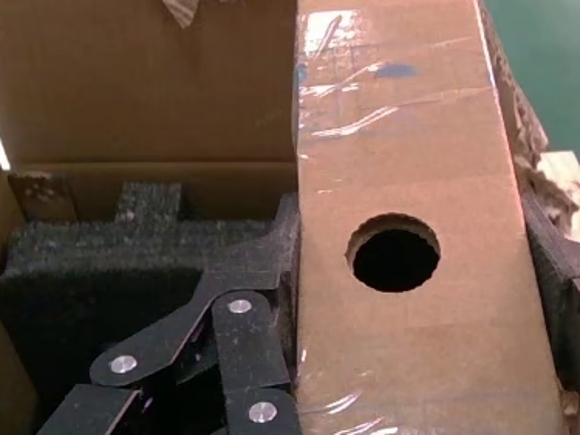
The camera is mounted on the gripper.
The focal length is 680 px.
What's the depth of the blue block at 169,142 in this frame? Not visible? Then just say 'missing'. missing
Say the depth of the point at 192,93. 446 mm.
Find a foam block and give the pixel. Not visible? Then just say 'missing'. 121,259
